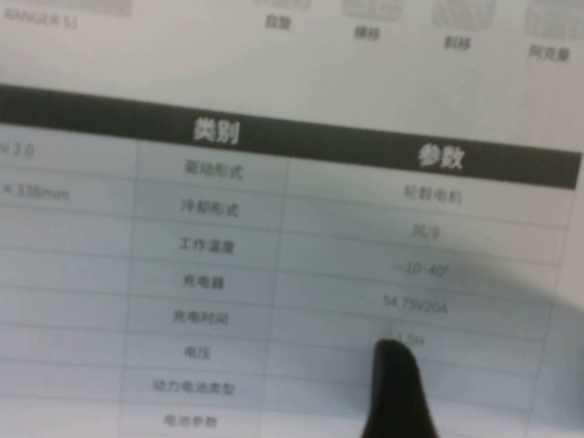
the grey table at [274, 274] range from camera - 12.1cm
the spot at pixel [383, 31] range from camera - 11.7cm
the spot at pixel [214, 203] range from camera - 11.9cm
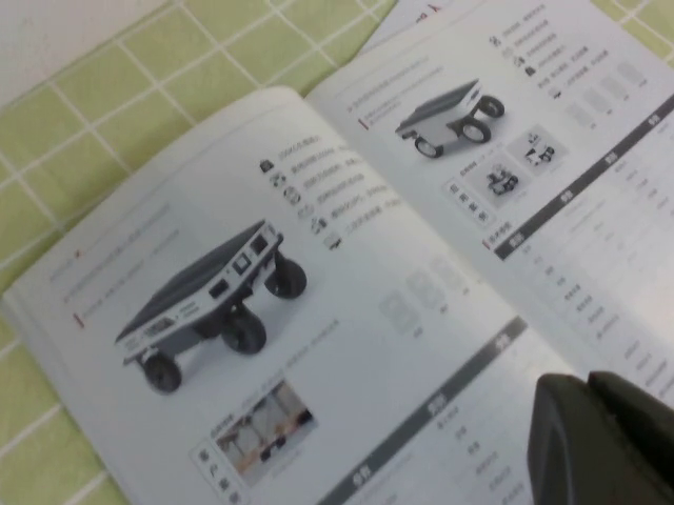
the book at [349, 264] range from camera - 34.5cm
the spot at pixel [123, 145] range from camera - 39.8cm
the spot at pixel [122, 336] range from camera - 33.6cm
